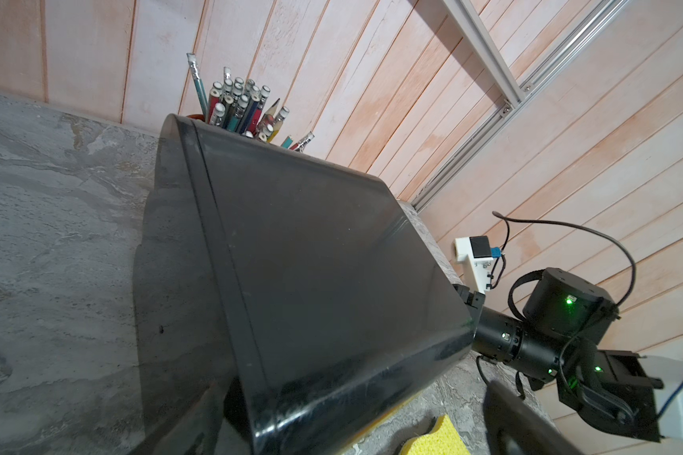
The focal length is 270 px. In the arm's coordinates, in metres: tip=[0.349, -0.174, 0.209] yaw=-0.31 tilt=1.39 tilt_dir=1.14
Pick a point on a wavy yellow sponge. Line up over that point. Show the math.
Wavy yellow sponge: pixel (434, 454)
Where the gripper would land: (345, 398)
Offset right in the image ~ 0.234 m
Offset up in the image ~ 0.053 m, after correcting for the viewing angle (in raw pixels, the point is below the landing spot)
Image right, in the arm's axes = (cos(yaw), sin(yaw)) = (cos(-0.31), sin(-0.31)) = (0.952, -0.305)
Image up, in the arm's axes = (-sin(yaw), cos(yaw)) = (0.305, 0.952)
Move = offset right * image right + offset up * image up = 0.234 * (0.952, -0.305) + 0.053 * (0.305, 0.952) = (0.239, -0.021) m
Target = tip + move = (0.349, -0.174) + (0.239, -0.021) = (0.588, -0.195) m
Distance to move = sqrt(0.239**2 + (-0.021)**2) = 0.240 m
Lined up before the move (within 0.02 m)? 0.240 >= 0.02, so no
